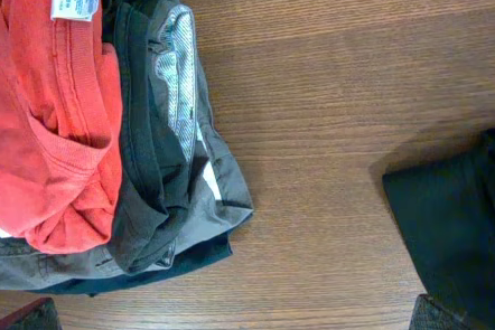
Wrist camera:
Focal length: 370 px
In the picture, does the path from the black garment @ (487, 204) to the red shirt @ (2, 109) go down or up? Up
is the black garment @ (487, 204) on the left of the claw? No
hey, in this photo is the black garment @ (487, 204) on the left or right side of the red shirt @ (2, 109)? Right
